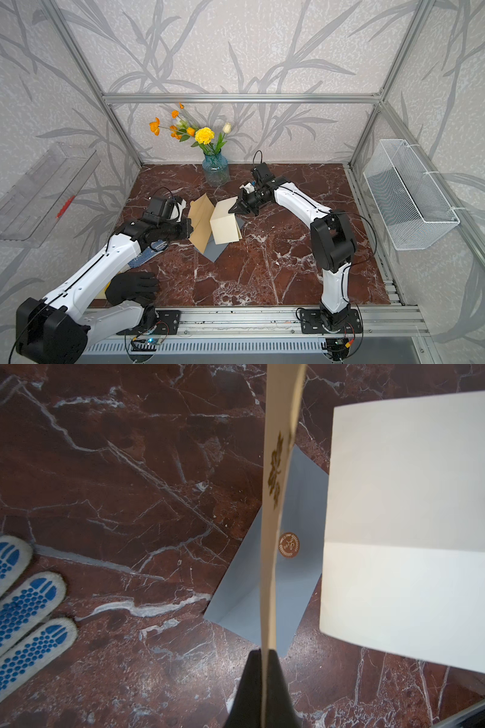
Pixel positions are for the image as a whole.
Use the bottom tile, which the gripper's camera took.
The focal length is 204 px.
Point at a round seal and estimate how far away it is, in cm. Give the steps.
Position in the image: (290, 545)
Endpoints: (287, 557), (291, 533)
Apparent size = sqrt((291 - 287)^2 + (557 - 533)^2) = 24 px
Physical size ≈ 2.9 cm
Depth = focal length * physical size / apparent size = 204 * 2.9 / 24 = 24.7 cm
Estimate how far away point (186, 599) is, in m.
0.211
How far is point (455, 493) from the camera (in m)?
0.119
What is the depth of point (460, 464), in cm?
12.2
